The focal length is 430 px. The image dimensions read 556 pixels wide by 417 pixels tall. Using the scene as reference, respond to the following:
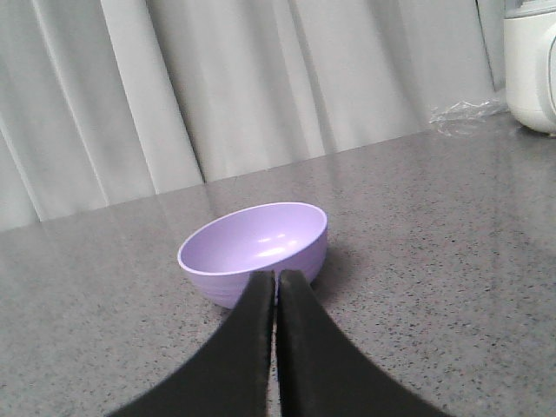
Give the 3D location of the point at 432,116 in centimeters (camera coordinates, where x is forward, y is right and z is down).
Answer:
(81.2, 28.6, -14.8)

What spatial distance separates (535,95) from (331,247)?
1.165 ft

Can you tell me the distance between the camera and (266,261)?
41.9 cm

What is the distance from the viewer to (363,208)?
1.731 ft

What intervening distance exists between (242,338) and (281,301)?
0.02 m

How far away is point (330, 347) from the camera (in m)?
0.08

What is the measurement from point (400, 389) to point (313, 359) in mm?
15

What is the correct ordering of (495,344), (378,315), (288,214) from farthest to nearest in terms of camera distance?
(288,214) → (378,315) → (495,344)

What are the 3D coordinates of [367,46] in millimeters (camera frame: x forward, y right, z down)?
(754, 153, -259)

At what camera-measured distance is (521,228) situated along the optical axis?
1.299 feet

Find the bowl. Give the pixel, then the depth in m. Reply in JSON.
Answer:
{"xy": [254, 249], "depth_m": 0.429}

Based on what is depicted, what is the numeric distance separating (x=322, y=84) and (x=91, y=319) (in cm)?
55.0

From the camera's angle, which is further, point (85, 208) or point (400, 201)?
point (85, 208)

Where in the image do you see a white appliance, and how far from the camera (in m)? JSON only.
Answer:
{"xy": [530, 60], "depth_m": 0.560}

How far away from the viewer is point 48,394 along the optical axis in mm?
336

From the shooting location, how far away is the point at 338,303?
0.35m

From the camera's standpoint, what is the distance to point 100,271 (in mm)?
541

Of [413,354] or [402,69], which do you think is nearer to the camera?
[413,354]

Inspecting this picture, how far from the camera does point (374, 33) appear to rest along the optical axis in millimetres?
747
